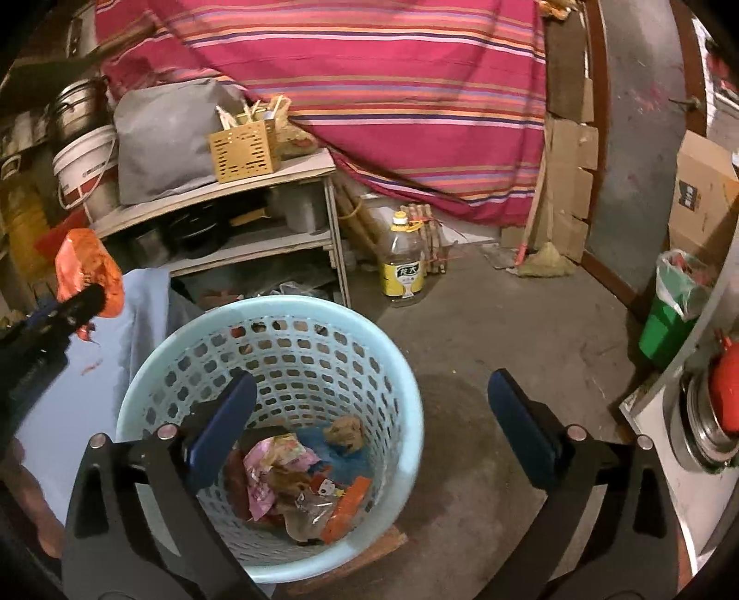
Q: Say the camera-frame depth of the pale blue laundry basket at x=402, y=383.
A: I'd estimate 0.191 meters.
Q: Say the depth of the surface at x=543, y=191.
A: I'd estimate 1.086 meters.
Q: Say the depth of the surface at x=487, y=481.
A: I'd estimate 0.535 meters.
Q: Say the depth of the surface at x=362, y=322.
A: I'd estimate 0.243 meters.
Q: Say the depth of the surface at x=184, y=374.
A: I'd estimate 0.242 meters.
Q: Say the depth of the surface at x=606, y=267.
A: I'd estimate 0.994 meters.
